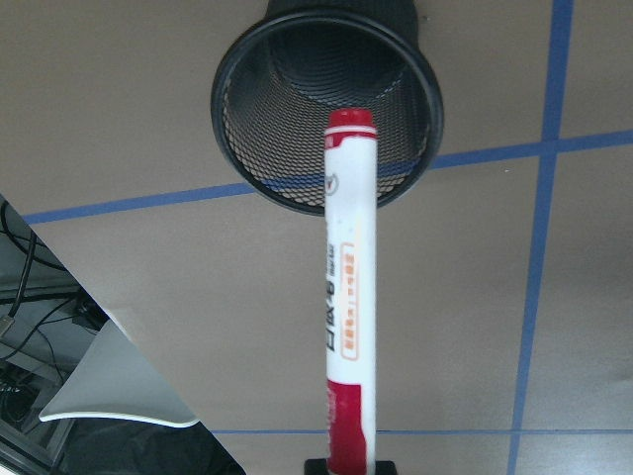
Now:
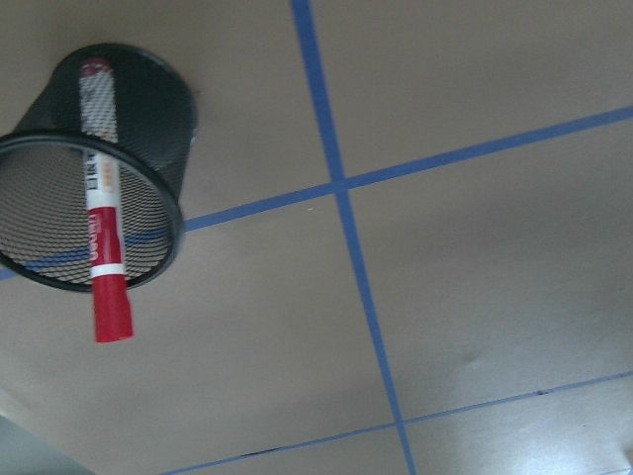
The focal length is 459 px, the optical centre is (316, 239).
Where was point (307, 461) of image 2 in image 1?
[404, 451]
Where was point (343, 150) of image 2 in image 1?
[569, 105]
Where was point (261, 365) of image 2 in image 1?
[392, 339]
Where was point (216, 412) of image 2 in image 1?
hidden
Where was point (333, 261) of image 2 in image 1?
[510, 236]
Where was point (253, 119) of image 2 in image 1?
[479, 55]
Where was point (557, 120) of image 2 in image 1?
out of view
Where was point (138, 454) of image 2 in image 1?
[243, 406]
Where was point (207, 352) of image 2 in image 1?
hidden
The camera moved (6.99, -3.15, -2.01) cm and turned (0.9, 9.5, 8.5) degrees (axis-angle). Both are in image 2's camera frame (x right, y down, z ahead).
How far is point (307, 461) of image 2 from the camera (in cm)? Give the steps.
Same point in image 1: (404, 451)
Lens distortion: small
Corrected for the turn = (404, 451) rotated by (-0.9, -9.5, -8.5) degrees = (358, 445)
Disparity in x = 358 - 307 = 51 px
Pixels from centre = 358 - 316 = 42 px
Depth = (focal length · move right - pixels from centre · move ahead) / disparity = (459 · 6.99 - 42 · (-2.01)) / 51 = (3208.41 - (-84.42)) / 51 = 3292.83 / 51 = 64.6 cm
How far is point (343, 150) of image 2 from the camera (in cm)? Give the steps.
Same point in image 1: (569, 105)
Lens distortion: small
Corrected for the turn = (569, 105) rotated by (-0.9, -9.5, -8.5) degrees = (457, 94)
Disparity in x = 457 - 343 = 114 px
Pixels from centre = 457 - 316 = 141 px
Depth = (focal length · move right - pixels from centre · move ahead) / disparity = (459 · 6.99 - 141 · (-2.01)) / 114 = (3208.41 - (-283.41)) / 114 = 3491.82 / 114 = 30.6 cm
